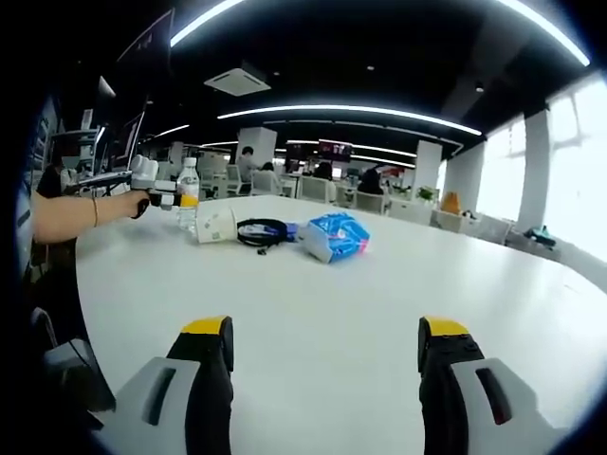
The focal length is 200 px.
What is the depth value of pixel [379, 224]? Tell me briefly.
Maybe 0.87 m.
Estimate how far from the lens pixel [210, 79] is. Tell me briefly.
2.83 m from the camera.
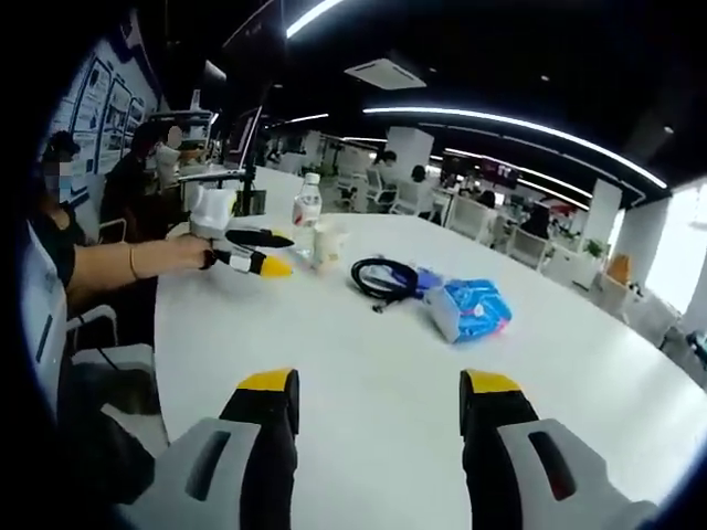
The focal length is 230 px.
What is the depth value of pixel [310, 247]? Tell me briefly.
Maybe 0.52 m.
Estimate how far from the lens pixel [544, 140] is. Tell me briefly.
3.38 m from the camera.
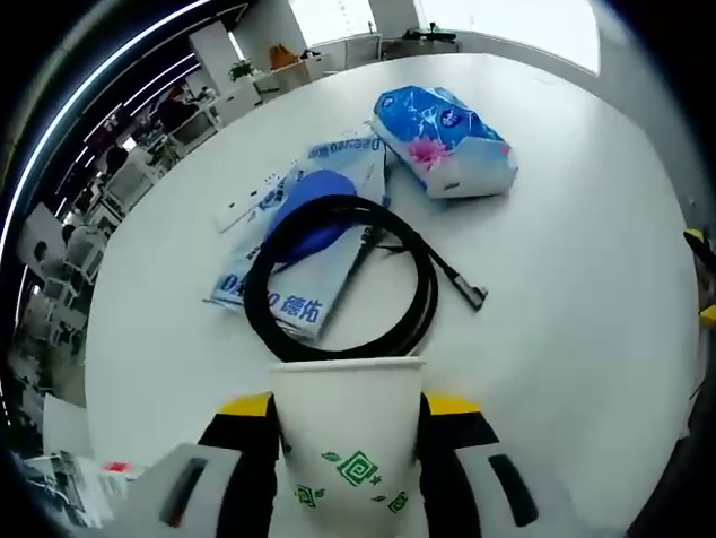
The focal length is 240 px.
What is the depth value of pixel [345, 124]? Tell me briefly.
Maybe 0.34 m.
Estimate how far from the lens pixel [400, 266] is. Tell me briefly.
0.17 m from the camera.
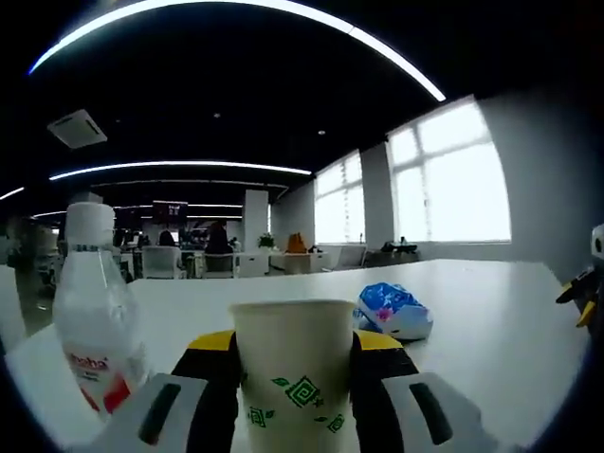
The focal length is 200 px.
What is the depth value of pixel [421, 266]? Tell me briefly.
Maybe 1.13 m.
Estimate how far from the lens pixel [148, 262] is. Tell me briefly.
2.21 m from the camera.
